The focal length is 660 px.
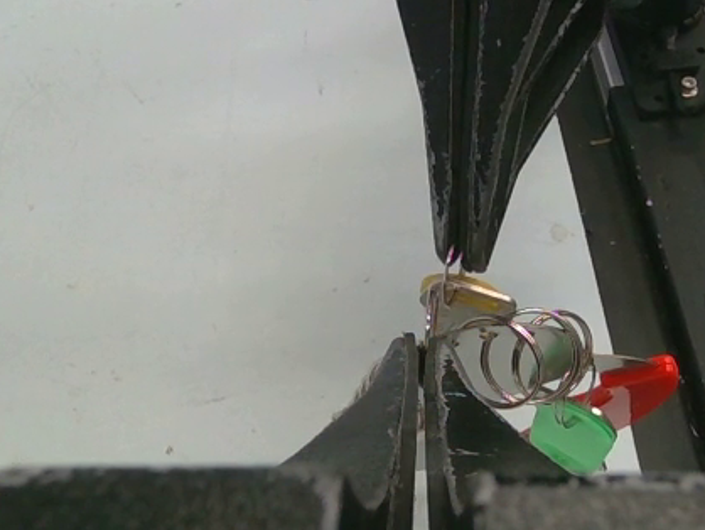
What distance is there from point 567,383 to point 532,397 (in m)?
0.013

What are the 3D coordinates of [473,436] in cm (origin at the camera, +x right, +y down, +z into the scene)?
(1.6, 2.3, 8.7)

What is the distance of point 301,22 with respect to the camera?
0.530m

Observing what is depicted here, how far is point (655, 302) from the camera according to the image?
0.362 m

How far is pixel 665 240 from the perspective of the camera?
1.225 feet

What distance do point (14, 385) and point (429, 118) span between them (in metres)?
0.345

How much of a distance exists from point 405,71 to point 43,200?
0.267m

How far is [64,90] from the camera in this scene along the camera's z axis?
0.529 meters

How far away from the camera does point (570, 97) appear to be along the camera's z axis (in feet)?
1.490

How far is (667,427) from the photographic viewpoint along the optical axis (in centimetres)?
32.5

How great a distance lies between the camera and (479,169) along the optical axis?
14.8cm

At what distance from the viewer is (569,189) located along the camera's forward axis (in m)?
0.409

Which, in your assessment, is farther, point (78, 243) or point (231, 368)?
point (78, 243)

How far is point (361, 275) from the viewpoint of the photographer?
402 mm

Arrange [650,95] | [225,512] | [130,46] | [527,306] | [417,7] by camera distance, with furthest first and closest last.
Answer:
[130,46] > [650,95] > [527,306] > [417,7] > [225,512]

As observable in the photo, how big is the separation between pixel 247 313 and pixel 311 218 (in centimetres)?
7.4

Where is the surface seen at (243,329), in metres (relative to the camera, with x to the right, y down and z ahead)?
(-0.063, 0.038, 0.397)

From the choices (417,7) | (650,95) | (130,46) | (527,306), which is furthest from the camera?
(130,46)

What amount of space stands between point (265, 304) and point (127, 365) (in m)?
0.086

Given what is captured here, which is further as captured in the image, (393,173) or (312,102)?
(312,102)

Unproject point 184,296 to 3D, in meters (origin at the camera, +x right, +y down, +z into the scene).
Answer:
(-0.101, 0.019, 0.415)

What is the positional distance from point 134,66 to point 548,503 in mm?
555

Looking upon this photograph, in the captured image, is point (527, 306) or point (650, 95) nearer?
point (527, 306)
